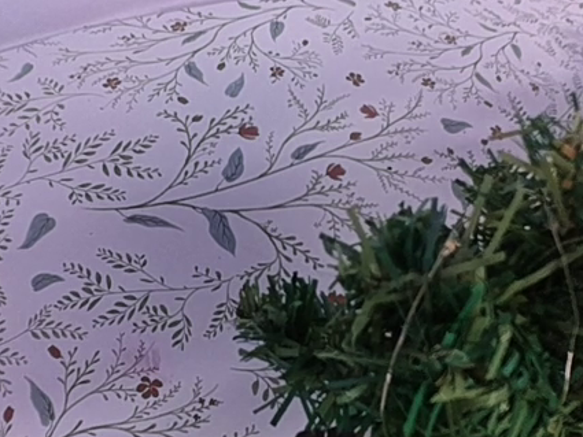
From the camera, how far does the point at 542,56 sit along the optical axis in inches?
19.08

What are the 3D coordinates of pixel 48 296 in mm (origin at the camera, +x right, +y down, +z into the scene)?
(-157, 50, 272)

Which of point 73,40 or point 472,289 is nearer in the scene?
point 472,289

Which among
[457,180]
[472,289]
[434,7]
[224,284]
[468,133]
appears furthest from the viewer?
[434,7]

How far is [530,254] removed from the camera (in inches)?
3.62

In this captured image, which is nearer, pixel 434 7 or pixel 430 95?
pixel 430 95

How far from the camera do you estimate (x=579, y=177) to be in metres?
0.094

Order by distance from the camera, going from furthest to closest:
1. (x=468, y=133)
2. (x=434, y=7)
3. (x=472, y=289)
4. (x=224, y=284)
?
1. (x=434, y=7)
2. (x=468, y=133)
3. (x=224, y=284)
4. (x=472, y=289)

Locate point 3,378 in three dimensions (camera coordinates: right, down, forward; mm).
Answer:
(-179, 98, 241)

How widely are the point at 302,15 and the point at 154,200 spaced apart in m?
0.253

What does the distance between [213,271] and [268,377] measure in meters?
0.076

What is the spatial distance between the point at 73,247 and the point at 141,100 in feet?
0.444

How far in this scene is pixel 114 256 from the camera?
0.293 m

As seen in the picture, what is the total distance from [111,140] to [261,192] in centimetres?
12.3

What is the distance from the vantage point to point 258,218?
32.2 cm

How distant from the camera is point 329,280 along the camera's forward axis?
30.7 centimetres

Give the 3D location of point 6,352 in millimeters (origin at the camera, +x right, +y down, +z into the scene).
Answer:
(-180, 84, 249)

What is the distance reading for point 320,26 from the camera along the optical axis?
437 mm

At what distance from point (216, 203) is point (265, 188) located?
0.122 feet

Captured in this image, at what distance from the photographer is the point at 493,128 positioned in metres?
0.403

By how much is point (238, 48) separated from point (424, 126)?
181 millimetres

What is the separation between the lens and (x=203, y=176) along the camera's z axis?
33.3 cm

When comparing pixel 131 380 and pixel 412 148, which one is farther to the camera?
pixel 412 148
